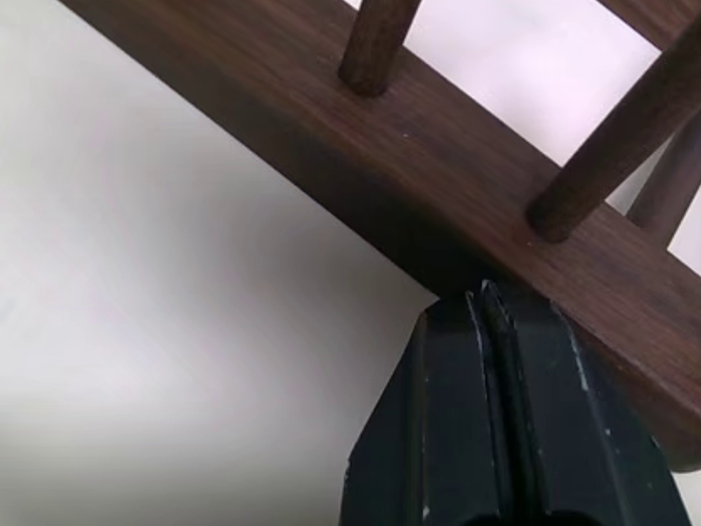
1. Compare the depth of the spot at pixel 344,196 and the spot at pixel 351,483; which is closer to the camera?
the spot at pixel 351,483
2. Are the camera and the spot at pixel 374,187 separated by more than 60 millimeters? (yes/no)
yes
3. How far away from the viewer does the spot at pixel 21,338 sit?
100 millimeters
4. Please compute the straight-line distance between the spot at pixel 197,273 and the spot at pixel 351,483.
56 millimeters
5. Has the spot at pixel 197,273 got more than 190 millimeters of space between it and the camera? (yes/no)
no
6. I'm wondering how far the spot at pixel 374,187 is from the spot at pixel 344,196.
9 millimeters
